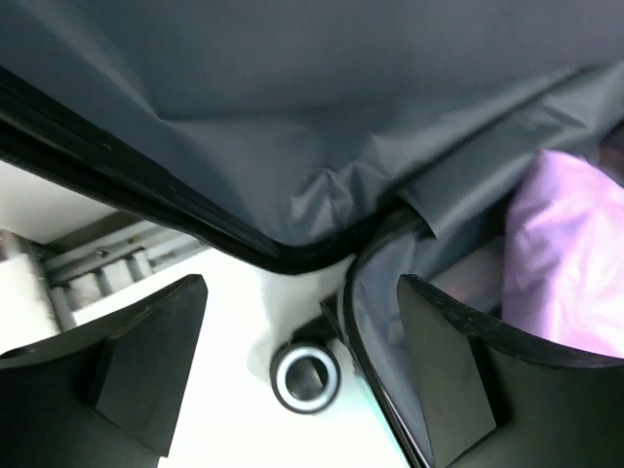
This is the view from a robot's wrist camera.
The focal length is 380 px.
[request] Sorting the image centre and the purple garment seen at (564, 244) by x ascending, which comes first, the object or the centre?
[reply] The centre.
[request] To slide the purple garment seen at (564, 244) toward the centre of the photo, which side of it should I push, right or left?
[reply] Right.
